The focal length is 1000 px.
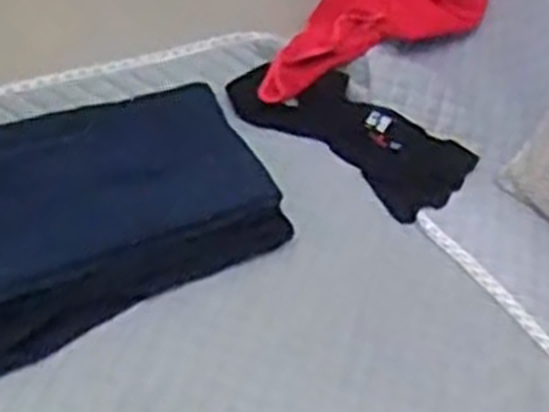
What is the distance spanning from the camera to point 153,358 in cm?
93.0

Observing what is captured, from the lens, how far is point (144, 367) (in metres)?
0.920

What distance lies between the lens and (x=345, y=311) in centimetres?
99.4

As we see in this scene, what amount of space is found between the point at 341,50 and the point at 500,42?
0.209 metres

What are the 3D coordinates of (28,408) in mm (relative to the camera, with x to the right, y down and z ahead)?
(-204, 168, 863)

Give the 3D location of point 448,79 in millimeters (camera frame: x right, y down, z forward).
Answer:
(220, -160, 1256)

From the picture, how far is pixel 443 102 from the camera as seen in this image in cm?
124.7

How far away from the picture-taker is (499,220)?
1116 mm

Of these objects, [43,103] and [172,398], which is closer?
[172,398]

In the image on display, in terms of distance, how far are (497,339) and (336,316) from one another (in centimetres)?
15.9

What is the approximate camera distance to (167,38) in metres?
1.386

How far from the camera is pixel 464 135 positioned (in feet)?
4.000

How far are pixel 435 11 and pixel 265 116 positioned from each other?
269mm

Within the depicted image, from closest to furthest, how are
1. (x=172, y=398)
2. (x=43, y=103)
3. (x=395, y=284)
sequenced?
(x=172, y=398) < (x=395, y=284) < (x=43, y=103)

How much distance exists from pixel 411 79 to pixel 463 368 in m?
0.446

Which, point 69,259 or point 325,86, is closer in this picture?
point 69,259

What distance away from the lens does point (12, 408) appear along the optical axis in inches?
33.86

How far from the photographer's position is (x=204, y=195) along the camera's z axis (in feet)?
3.366

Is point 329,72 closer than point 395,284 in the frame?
No

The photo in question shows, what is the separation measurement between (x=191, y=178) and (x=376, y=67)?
34.1 cm

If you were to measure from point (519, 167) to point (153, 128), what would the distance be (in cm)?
43.5

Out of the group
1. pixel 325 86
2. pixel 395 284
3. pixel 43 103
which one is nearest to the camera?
pixel 395 284

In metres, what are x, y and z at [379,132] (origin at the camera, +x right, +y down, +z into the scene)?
(0.125, -0.087, 1.192)
